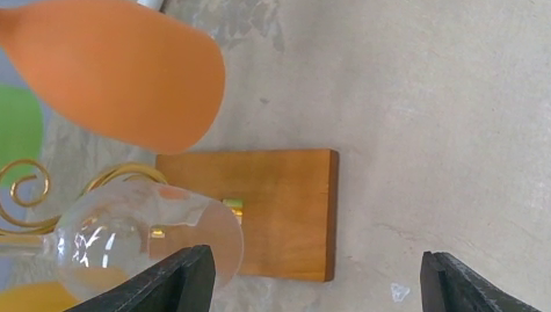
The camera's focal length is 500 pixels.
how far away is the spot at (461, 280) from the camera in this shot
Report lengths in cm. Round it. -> roughly 11 centimetres
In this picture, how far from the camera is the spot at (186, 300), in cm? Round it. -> roughly 13 centimetres
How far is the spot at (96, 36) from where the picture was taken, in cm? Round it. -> roughly 26 centimetres
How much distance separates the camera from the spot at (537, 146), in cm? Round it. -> roughly 37 centimetres
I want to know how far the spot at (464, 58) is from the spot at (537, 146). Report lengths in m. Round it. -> roughly 0.10 metres
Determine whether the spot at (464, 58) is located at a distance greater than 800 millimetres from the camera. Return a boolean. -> false
